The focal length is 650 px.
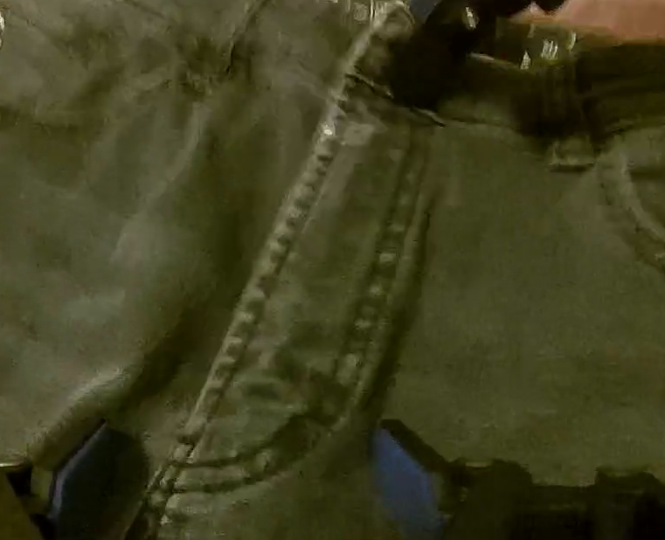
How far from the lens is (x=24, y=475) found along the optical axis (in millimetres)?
98

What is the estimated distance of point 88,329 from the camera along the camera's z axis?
164 mm

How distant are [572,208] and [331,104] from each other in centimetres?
7.9

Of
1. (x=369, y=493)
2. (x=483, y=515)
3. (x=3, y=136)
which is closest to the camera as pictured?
(x=483, y=515)

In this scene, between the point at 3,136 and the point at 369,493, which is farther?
the point at 3,136

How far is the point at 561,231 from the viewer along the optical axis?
176 millimetres

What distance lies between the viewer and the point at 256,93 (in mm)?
206

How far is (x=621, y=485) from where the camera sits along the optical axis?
0.091 metres

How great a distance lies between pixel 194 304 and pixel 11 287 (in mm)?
58

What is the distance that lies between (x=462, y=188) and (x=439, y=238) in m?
0.019

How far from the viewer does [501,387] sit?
15.6 cm

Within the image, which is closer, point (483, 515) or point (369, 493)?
point (483, 515)

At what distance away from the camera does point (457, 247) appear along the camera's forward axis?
0.573 feet

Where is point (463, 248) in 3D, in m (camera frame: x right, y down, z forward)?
(0.036, -0.006, 0.175)

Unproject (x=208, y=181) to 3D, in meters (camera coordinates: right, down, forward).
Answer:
(-0.036, -0.026, 0.188)

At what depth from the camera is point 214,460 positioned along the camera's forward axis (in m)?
0.147

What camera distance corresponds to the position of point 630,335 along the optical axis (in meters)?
0.160

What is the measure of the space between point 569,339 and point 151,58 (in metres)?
0.166

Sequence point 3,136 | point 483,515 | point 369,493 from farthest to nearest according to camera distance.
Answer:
1. point 3,136
2. point 369,493
3. point 483,515

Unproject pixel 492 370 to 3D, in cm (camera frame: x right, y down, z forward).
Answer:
(4.0, 2.5, 15.8)

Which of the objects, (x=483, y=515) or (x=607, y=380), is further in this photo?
(x=607, y=380)

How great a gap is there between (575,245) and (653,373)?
4.2cm

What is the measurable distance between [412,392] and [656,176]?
0.325 feet
